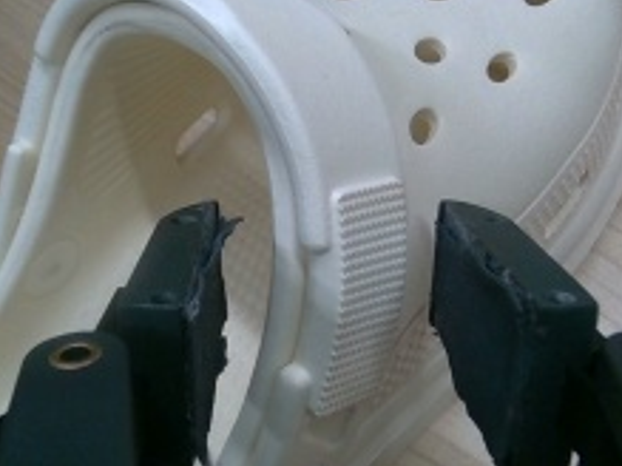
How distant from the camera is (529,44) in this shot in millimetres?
122

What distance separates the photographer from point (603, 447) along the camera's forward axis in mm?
69

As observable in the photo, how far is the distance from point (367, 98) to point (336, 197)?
1.5 cm

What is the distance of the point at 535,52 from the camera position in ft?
0.397

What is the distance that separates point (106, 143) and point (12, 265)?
41mm

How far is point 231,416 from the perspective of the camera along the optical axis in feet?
0.564

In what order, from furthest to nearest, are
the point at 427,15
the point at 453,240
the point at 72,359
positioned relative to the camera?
the point at 427,15 → the point at 453,240 → the point at 72,359

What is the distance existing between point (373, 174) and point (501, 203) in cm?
3.5

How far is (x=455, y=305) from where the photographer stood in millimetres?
89

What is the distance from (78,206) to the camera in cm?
15.7

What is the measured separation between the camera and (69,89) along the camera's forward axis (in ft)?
0.413

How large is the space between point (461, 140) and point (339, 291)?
0.129ft

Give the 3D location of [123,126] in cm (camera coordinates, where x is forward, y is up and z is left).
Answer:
(15.0, 2.6, 4.6)

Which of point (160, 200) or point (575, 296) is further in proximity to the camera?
point (160, 200)

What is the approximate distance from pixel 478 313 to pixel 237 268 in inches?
4.65

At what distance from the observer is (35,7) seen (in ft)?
0.897

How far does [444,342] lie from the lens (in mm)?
94

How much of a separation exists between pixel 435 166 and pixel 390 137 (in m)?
0.019

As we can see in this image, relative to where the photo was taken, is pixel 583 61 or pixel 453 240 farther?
pixel 583 61

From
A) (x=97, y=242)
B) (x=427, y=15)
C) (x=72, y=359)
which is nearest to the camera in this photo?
(x=72, y=359)

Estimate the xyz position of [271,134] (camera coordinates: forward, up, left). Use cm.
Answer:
(8.2, 1.3, 0.5)

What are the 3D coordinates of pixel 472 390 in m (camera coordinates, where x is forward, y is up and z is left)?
(0.085, -0.021, -0.022)

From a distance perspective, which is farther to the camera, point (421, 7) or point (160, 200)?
point (160, 200)
